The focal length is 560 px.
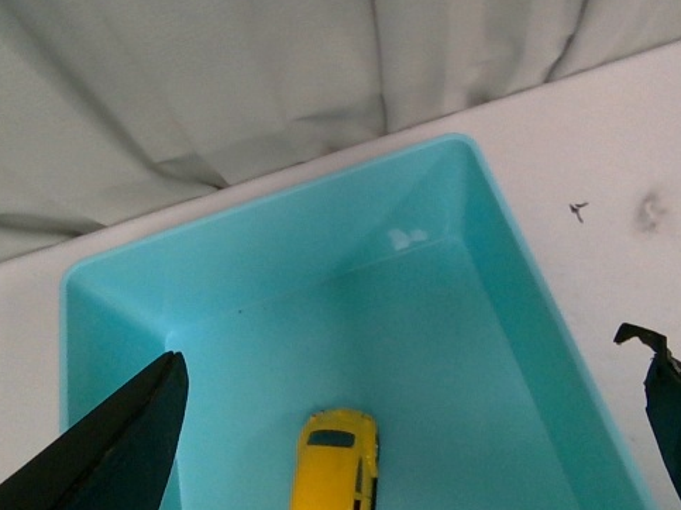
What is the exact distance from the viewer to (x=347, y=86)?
352mm

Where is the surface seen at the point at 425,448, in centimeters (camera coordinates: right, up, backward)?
(5.0, -11.4, -33.2)

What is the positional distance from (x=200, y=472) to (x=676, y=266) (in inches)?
12.89

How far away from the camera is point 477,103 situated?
0.424 m

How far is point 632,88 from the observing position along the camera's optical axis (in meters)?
0.424

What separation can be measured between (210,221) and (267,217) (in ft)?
0.101

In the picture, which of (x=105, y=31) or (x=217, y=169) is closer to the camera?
(x=105, y=31)

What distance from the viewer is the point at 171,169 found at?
375 mm

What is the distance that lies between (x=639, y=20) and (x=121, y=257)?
0.375 m

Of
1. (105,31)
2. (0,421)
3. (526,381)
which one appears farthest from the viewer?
(0,421)

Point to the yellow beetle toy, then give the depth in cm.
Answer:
(332, 492), 29.3 cm

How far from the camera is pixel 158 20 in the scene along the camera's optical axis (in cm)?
26.5

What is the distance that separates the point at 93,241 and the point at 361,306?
22.2cm

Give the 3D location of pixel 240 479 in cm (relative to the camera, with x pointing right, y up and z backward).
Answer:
(-6.0, -13.5, -34.3)

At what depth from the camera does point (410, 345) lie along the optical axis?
362 mm

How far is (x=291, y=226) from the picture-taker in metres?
0.324

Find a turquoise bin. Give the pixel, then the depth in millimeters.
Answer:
[523,274], 282 millimeters

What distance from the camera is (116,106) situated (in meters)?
0.308
